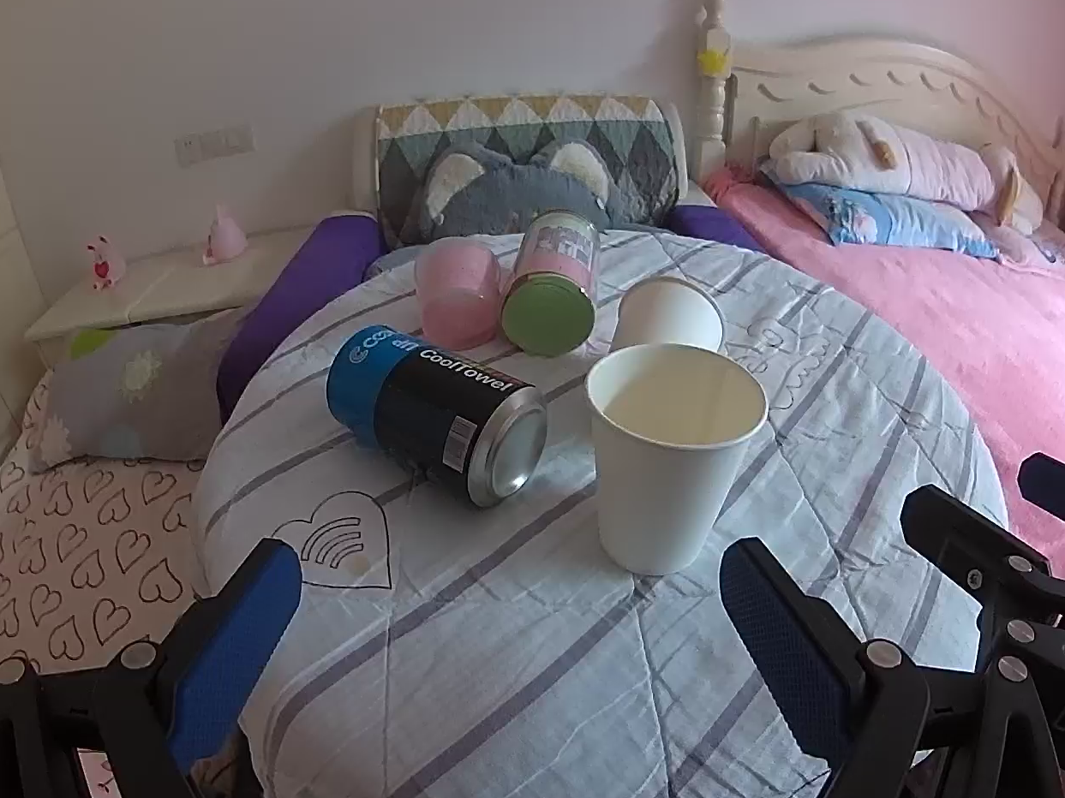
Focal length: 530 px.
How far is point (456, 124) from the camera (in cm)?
103.8
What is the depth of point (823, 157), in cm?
96.5
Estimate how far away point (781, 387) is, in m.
0.329
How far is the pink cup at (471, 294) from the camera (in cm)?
36.9
